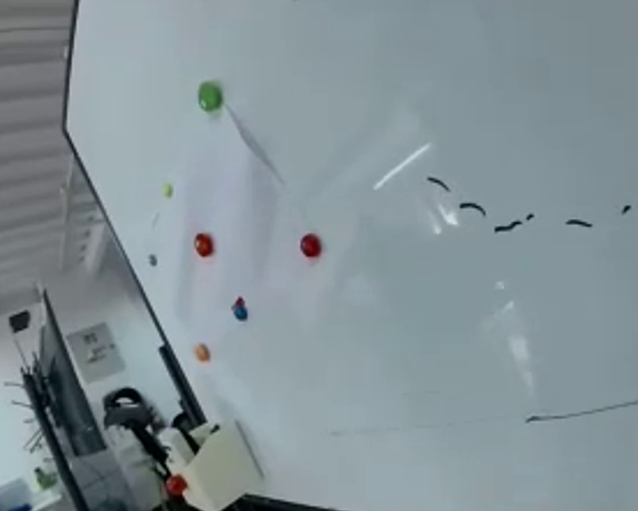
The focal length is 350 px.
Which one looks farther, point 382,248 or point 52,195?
point 52,195

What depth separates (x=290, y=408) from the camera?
395 millimetres

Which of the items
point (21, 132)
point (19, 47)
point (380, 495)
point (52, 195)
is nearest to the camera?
point (380, 495)

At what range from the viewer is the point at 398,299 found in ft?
0.934

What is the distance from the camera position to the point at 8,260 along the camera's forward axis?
8.049 ft

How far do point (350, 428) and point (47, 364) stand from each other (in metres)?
1.654

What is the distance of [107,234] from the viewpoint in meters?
3.075

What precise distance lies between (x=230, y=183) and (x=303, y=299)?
14.7 cm

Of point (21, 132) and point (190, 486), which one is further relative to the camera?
point (21, 132)

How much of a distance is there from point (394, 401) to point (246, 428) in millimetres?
275

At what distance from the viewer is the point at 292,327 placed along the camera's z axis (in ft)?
1.200

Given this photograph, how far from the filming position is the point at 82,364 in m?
2.814

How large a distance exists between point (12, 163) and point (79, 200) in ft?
2.658

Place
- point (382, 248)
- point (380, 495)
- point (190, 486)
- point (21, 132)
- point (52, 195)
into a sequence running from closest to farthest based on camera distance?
point (382, 248) < point (380, 495) < point (190, 486) < point (21, 132) < point (52, 195)

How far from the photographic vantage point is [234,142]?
1.184 feet

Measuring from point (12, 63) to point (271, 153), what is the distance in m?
2.073

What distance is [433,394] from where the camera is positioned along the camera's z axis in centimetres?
27.7

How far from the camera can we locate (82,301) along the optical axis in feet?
10.387

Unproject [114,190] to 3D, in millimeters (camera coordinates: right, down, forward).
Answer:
(-364, -139, 588)

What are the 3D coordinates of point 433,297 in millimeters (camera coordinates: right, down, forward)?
(83, 27, 267)

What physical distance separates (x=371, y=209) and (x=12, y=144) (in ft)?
8.265

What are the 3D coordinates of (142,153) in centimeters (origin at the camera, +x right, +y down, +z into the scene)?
(-24.9, -16.5, 48.8)

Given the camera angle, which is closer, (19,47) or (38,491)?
(19,47)
